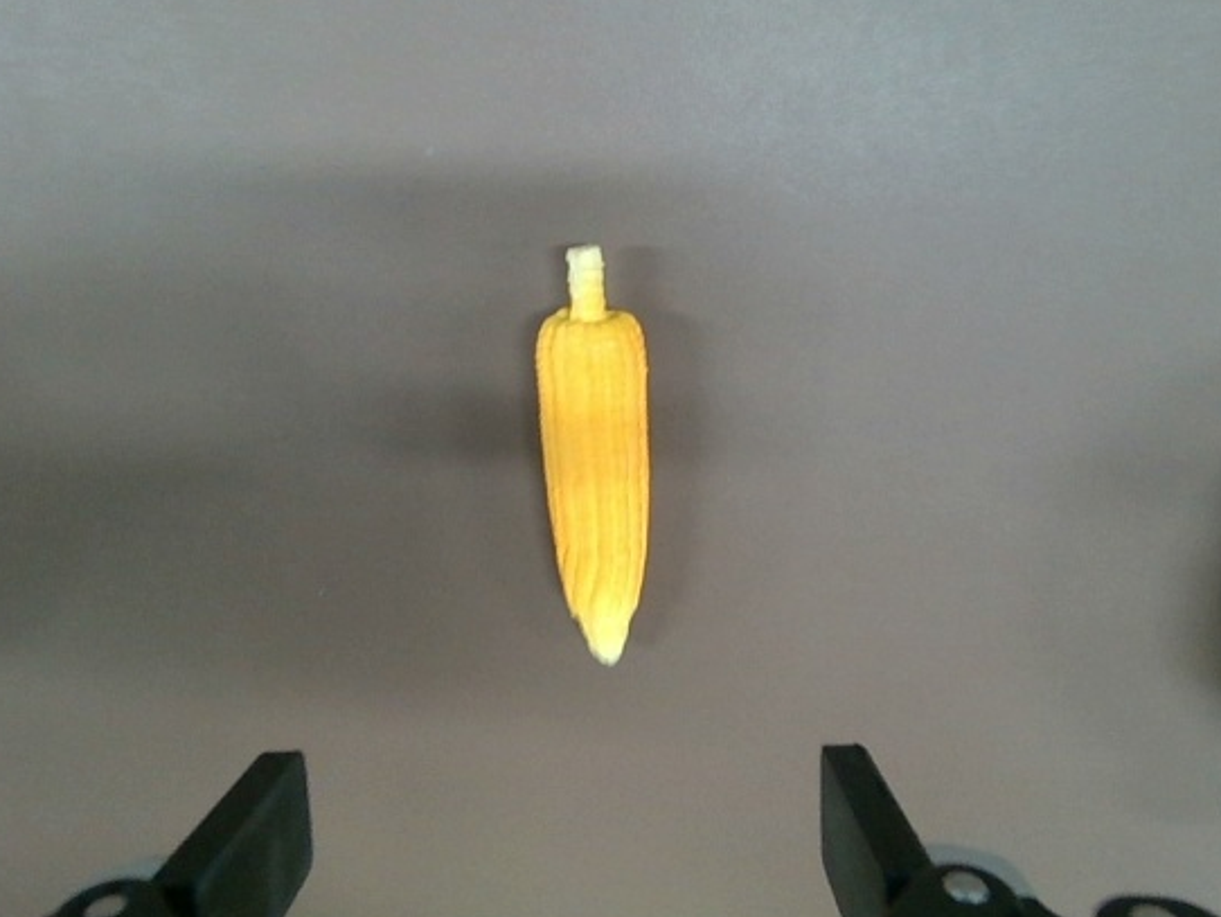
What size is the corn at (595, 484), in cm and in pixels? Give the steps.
Real size ≈ 20.3 cm
Opposite edges: (587, 246), (602, 660)
Size in pixels = √((602 − 587)² + (660 − 246)²) = 414 px
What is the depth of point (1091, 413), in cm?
40.5
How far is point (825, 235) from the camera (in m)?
0.39
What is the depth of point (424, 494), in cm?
44.9
